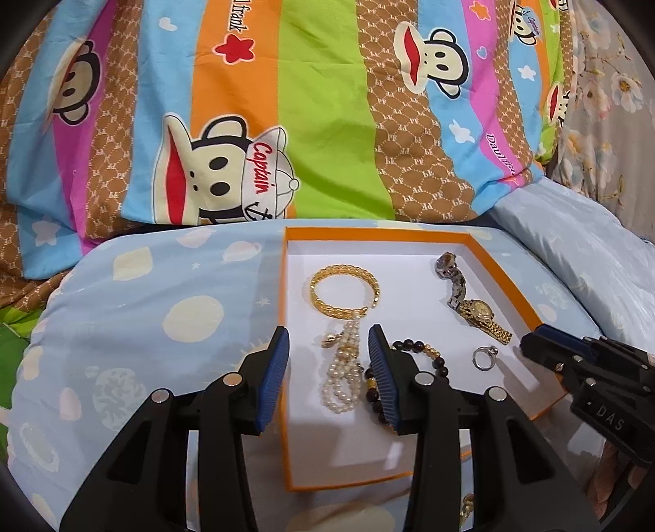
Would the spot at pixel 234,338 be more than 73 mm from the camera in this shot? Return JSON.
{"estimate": true}

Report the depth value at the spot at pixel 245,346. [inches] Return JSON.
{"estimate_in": 6.3}

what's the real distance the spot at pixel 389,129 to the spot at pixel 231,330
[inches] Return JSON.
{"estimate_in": 14.3}

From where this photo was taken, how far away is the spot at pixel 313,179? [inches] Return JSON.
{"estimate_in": 13.7}

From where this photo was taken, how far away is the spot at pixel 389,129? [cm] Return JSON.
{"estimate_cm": 35.3}

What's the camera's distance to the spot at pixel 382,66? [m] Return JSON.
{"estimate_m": 0.334}

